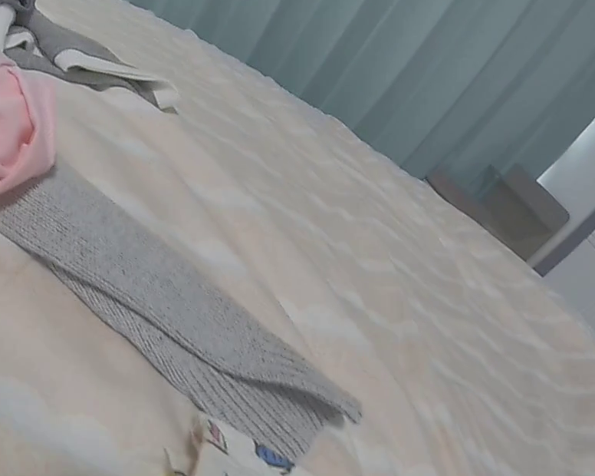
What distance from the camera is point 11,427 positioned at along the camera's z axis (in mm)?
95

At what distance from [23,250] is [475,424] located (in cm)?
38.4

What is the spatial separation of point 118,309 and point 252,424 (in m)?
0.081

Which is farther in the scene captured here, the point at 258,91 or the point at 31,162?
the point at 258,91

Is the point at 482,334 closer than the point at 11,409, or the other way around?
the point at 11,409

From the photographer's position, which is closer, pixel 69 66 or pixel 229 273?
pixel 229 273

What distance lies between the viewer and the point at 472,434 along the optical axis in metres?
0.328

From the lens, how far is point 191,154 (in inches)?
12.80

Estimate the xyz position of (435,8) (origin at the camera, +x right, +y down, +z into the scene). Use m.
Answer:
(0.455, -0.672, 1.182)

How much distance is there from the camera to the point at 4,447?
8.8 centimetres

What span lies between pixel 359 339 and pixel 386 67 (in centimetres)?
118.2

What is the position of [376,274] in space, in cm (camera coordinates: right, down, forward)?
(7.6, 3.4, 40.4)

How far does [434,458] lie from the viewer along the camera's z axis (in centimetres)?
24.8

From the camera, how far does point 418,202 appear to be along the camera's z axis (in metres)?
0.869

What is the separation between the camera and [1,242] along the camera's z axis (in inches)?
5.81

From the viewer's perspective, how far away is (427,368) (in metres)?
0.335

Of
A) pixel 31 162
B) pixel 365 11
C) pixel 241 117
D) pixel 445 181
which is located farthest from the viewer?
pixel 445 181

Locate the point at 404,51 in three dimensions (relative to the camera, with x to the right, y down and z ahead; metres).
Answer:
(0.353, -0.558, 1.245)

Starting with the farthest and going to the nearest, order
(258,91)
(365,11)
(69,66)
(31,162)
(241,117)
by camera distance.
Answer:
1. (365,11)
2. (258,91)
3. (241,117)
4. (69,66)
5. (31,162)

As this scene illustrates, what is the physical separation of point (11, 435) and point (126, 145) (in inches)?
9.48

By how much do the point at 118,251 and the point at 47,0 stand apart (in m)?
0.589

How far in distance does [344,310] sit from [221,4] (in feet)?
3.668

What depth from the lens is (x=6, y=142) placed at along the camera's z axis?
145mm
